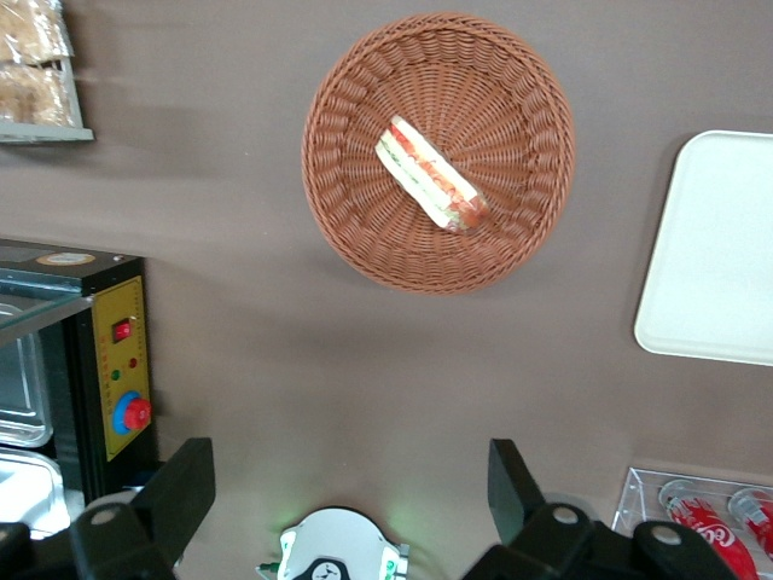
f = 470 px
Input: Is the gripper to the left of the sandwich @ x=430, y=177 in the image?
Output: yes
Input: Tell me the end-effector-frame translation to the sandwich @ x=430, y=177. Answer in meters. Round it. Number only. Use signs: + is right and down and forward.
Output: (0.05, -0.12, 0.33)
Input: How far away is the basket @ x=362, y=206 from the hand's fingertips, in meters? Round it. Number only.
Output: 0.44
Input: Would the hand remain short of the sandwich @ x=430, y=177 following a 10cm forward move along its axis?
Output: yes
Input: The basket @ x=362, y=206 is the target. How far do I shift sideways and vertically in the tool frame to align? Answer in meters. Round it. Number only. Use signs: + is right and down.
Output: (-0.02, -0.09)
